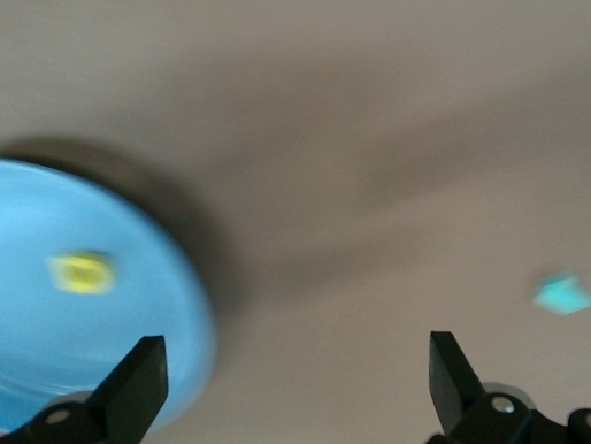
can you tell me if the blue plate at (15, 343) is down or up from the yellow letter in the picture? Down
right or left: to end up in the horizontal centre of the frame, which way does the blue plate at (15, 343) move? Right
